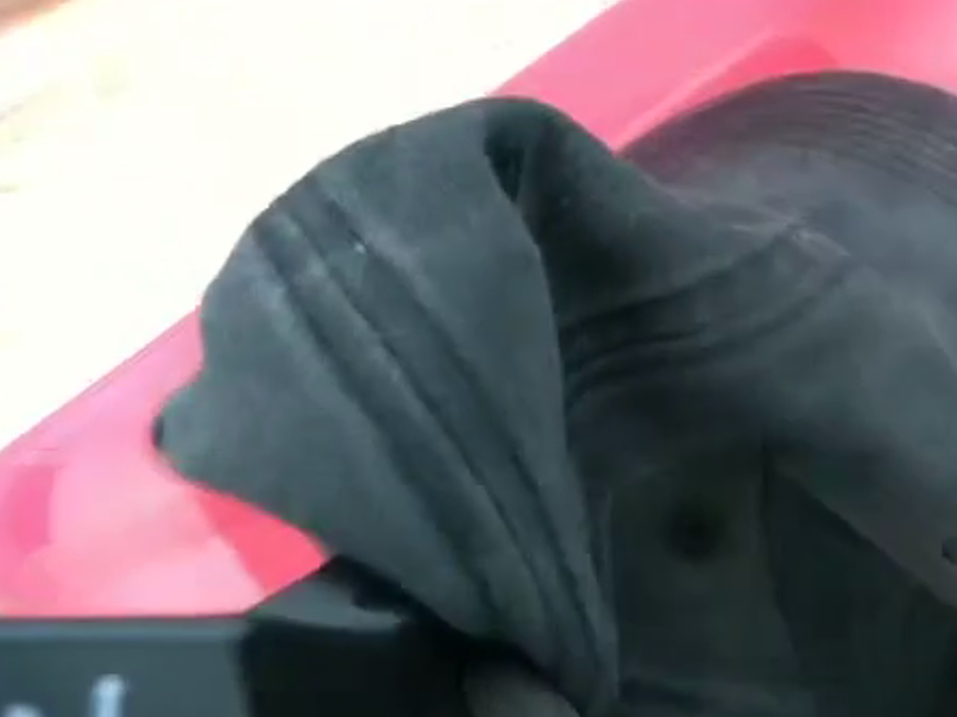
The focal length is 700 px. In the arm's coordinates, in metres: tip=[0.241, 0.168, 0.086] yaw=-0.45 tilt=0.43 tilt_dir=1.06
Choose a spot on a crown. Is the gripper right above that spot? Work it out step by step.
Crown: pixel (539, 612)
Where the gripper would land: (642, 484)
Gap right in the picture ≈ -0.014 m
Gap up in the picture ≈ -0.009 m
Picture right, in the arm's axes = (cos(yaw), sin(yaw)) = (cos(-0.45), sin(-0.45)) = (0.900, -0.435)
Picture up, in the arm's axes = (-sin(yaw), cos(yaw)) = (0.435, 0.900)
Move = gap right · picture right + gap up · picture up = -0.014 · (0.900, -0.435) + (-0.009) · (0.435, 0.900) = (-0.017, -0.002) m
New position = tip + move = (0.241, 0.168) + (-0.017, -0.002) = (0.224, 0.166) m
Distance to move = √((-0.017)² + (-0.002)²) = 0.017 m
Lined up (within 0.02 m)? 0.017 < 0.02, so yes
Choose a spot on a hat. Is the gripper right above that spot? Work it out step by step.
Hat: pixel (509, 400)
Where the gripper would land: (642, 484)
Gap right in the picture ≈ -0.018 m
Gap up in the picture ≈ 0.012 m
Picture right, in the arm's axes = (cos(yaw), sin(yaw)) = (cos(-0.45), sin(-0.45)) = (0.900, -0.435)
Picture up, in the arm's axes = (-sin(yaw), cos(yaw)) = (0.435, 0.900)
Move = gap right · picture right + gap up · picture up = -0.018 · (0.900, -0.435) + 0.012 · (0.435, 0.900) = (-0.011, 0.019) m
New position = tip + move = (0.241, 0.168) + (-0.011, 0.019) = (0.230, 0.187) m
Distance to move = √((-0.011)² + 0.019²) = 0.022 m
Lined up (within 0.02 m)? 0.022 ≥ 0.02, so no
